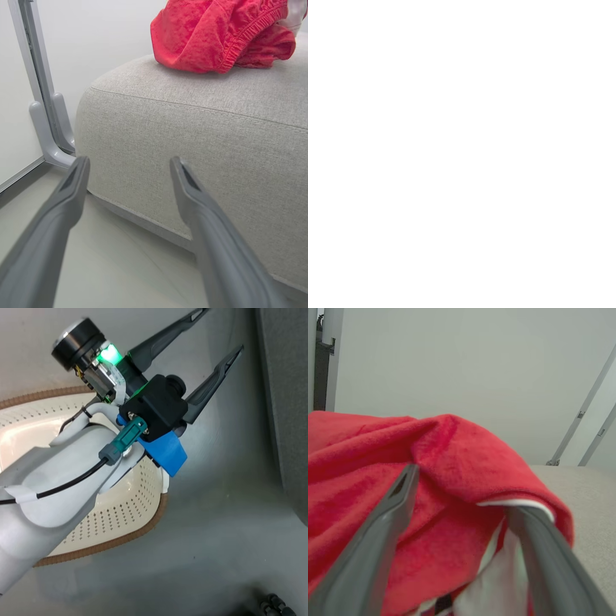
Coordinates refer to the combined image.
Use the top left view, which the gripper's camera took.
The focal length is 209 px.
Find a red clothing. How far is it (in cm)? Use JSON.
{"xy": [205, 34], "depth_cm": 26.6}
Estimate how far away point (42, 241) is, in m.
0.066
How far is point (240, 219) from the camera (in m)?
0.274
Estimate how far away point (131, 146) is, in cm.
32.4
